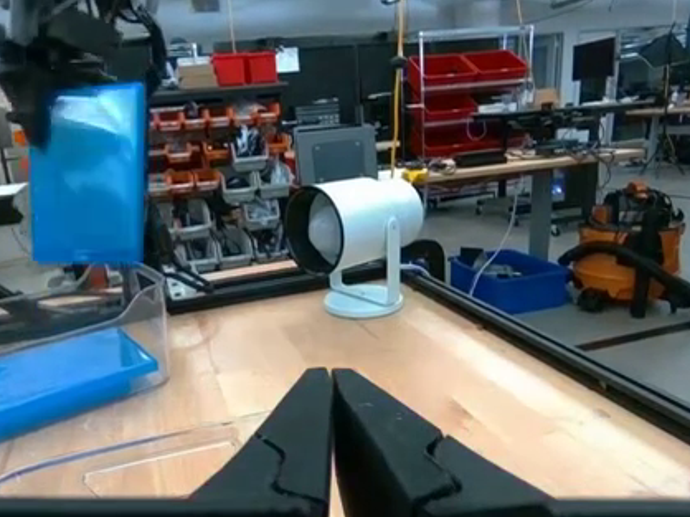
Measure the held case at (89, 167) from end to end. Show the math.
Real span ≈ 17.9 cm
Endpoints: (89, 86), (89, 263)
Span in the image = 263 − 86 = 177 px
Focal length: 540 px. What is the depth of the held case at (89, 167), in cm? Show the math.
Depth = focal length × real span / span in the image = 540 × 17.9 / 177 = 54.6 cm
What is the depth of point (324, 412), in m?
0.083
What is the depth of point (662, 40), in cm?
448.3
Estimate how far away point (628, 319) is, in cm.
245.3
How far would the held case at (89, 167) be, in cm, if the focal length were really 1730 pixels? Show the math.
Depth = focal length × real span / span in the image = 1730 × 17.9 / 177 = 175.0 cm
